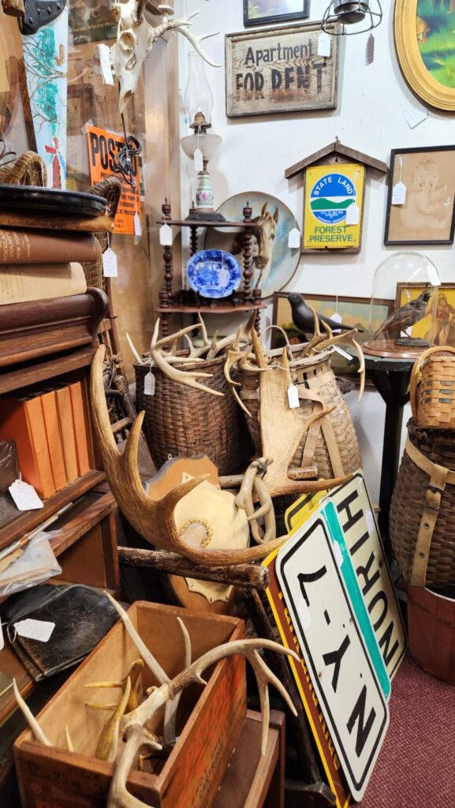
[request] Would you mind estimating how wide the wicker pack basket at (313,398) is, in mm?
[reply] 338 millimetres
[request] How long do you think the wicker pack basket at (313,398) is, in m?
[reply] 0.480 metres
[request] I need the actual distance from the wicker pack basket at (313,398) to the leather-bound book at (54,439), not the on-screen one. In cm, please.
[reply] 97.5 centimetres
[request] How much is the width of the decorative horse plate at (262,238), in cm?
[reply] 41.7 centimetres
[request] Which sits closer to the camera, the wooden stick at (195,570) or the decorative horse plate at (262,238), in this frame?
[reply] The wooden stick
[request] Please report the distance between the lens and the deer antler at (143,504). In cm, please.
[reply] 132.7 centimetres
